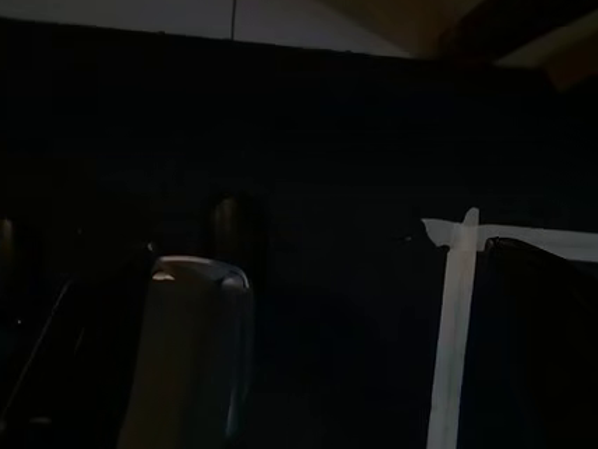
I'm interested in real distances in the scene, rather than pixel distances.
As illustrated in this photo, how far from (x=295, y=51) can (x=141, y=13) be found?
179 mm

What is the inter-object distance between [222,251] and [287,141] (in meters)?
0.142

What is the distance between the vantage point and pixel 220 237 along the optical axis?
0.638m

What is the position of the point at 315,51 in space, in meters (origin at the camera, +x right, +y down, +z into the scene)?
(0.018, -0.197, 0.631)

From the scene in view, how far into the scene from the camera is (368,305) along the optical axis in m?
0.665

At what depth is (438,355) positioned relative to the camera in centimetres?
67.8

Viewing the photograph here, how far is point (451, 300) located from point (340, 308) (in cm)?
13.0

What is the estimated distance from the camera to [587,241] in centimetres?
67.3

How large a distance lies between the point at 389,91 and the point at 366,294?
0.765ft

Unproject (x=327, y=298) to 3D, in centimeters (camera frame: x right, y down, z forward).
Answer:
(3.2, 8.4, 66.0)

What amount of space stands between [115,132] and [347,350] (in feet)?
1.192

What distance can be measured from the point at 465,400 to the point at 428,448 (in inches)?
2.80

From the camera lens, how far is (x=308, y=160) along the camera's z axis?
2.104ft

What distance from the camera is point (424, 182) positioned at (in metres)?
0.653

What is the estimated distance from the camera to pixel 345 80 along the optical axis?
0.635 metres

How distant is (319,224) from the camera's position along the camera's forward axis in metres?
0.650

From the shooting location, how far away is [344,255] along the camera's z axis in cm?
65.6

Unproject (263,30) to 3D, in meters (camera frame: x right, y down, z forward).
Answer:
(-0.041, -0.221, 0.625)
